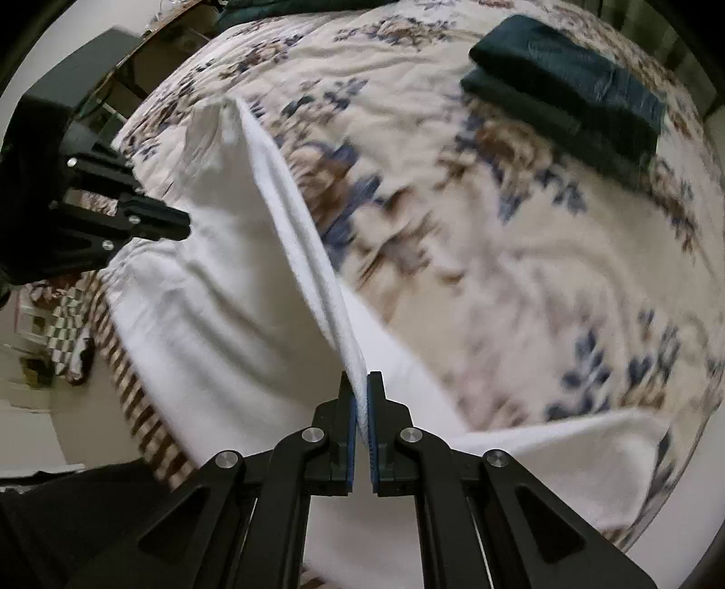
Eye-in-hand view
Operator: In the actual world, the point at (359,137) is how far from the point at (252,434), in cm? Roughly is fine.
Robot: approx. 37 cm
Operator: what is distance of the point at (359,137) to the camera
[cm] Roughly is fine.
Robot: approx. 31 cm
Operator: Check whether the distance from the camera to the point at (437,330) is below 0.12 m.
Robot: no
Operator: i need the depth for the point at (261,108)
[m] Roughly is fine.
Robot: approx. 0.37 m
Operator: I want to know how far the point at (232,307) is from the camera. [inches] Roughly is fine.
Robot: approx. 11 in
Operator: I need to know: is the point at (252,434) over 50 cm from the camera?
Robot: no
